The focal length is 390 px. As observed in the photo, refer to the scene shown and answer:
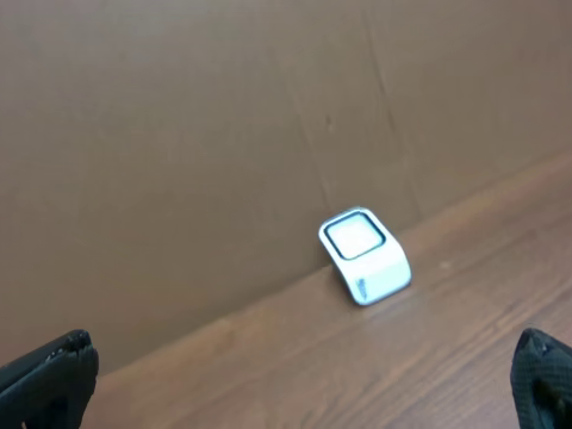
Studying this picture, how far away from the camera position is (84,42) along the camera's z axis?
502 millimetres

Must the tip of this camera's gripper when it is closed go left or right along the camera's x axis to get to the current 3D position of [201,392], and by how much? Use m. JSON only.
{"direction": "left", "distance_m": 0.112}

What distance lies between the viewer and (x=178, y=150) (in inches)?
22.59

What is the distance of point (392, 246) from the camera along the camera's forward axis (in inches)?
21.24

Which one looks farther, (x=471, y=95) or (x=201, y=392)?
(x=471, y=95)

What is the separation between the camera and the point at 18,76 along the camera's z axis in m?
0.501

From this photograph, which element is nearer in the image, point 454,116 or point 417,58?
point 417,58

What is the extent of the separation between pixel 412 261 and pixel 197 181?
35.3 centimetres

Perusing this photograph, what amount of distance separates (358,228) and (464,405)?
0.903 feet

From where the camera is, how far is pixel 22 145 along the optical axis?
0.532 m

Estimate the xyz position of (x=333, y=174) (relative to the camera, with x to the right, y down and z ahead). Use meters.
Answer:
(0.077, -0.065, 0.634)

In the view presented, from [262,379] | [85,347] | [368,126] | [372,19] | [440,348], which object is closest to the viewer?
[85,347]

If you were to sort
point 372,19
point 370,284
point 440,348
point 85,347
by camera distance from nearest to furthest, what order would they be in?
point 85,347
point 440,348
point 370,284
point 372,19

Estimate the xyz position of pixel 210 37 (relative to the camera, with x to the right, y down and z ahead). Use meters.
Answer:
(-0.104, -0.243, 0.529)

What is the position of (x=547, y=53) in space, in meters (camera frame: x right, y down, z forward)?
(0.440, -0.272, 0.646)

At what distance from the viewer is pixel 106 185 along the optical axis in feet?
1.878

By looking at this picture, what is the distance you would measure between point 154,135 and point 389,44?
0.376 metres

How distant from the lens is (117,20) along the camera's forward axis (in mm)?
501

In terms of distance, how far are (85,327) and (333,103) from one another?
0.549 meters

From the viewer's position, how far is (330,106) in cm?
59.6

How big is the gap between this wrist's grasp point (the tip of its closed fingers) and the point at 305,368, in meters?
0.424

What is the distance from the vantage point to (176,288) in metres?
0.652

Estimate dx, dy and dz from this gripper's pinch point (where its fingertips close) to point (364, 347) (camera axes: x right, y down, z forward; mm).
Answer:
(98, 131, 385)

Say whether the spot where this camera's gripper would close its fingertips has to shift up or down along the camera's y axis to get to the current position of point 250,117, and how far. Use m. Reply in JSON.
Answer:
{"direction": "up", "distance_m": 0.178}

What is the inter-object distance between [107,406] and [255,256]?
1.030 feet

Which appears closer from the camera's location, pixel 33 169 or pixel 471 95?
pixel 33 169

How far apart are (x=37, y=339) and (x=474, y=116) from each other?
826mm
